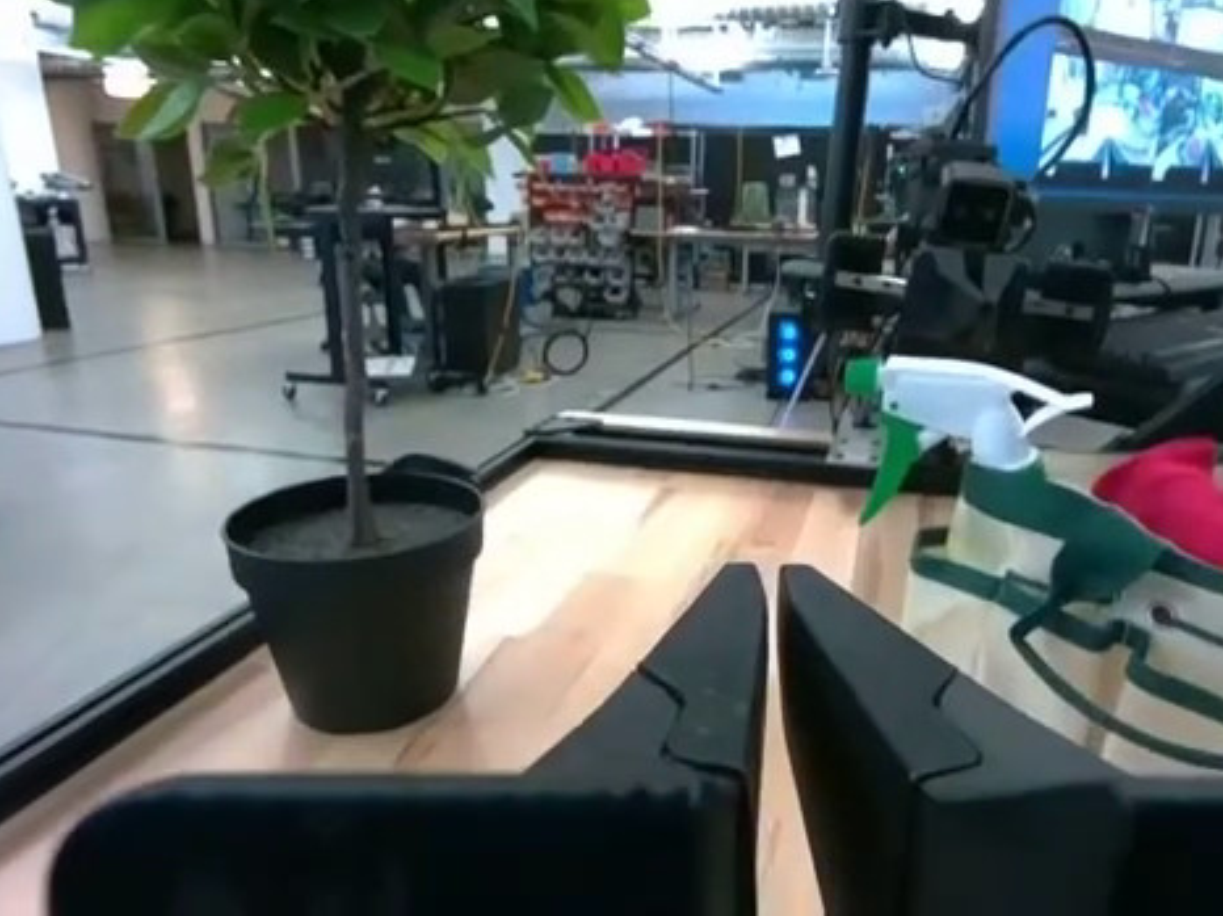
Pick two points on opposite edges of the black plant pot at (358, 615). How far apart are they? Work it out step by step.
True size: about 9.4 cm
Opposite edges: (255, 614), (469, 593)
Apparent size = sqrt((469 - 255)^2 + (614 - 593)^2) = 215 px
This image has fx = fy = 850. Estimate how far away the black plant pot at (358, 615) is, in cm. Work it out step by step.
Distance from the camera = focal length * true size / apparent size = 850 * 9.4 / 215 = 37.2 cm
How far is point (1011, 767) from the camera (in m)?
0.058
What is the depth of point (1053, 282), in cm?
58.5
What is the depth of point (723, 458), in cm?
67.9
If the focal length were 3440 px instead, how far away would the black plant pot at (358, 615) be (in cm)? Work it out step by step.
Distance from the camera = focal length * true size / apparent size = 3440 * 9.4 / 215 = 150.4 cm
